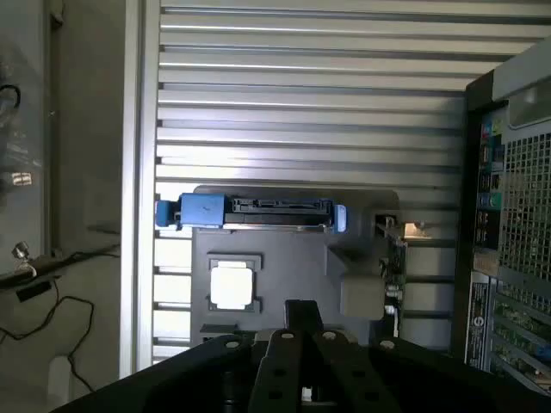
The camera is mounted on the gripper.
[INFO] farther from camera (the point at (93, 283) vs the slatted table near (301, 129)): The point at (93, 283)
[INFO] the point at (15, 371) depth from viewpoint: 125.9 cm
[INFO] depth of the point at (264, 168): 36.6 cm
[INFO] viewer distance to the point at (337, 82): 36.1 cm
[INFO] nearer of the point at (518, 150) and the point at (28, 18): The point at (518, 150)
